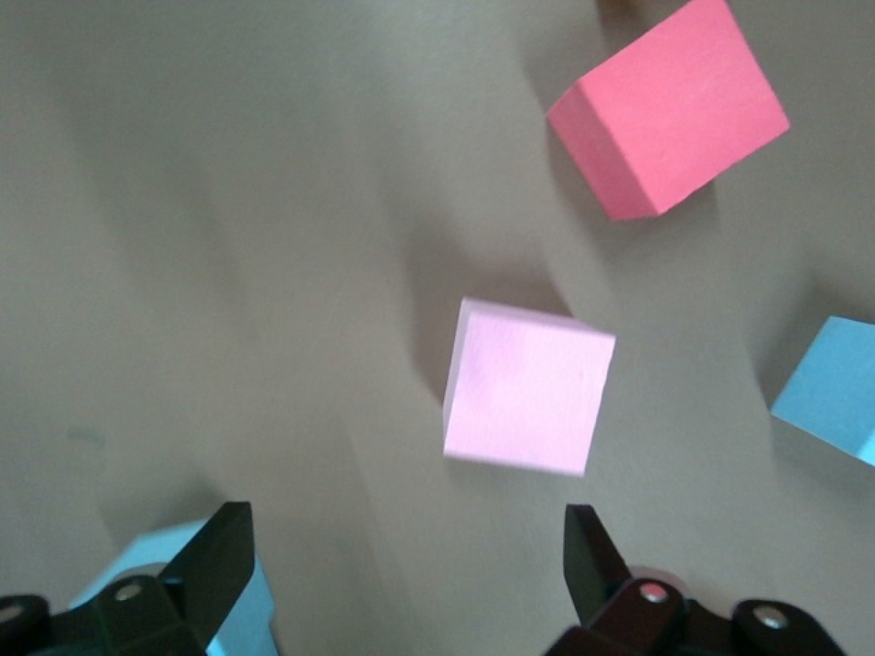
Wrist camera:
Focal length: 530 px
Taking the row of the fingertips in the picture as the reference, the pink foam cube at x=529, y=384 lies above it.
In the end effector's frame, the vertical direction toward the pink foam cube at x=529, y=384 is up.
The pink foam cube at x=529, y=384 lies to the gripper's right.
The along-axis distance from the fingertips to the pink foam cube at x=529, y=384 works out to 0.053m.
